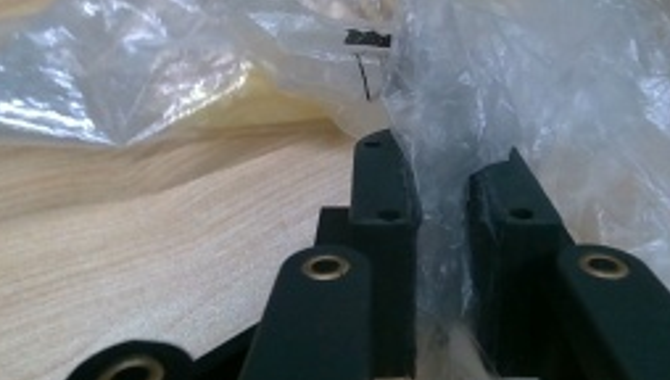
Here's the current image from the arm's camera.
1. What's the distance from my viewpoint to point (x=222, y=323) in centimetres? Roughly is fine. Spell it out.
fifteen centimetres
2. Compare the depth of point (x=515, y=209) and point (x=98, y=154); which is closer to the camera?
point (x=515, y=209)
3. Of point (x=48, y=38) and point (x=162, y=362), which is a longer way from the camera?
point (x=48, y=38)
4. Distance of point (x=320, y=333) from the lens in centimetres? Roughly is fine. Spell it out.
six centimetres
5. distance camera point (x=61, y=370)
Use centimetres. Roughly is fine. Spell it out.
fifteen centimetres
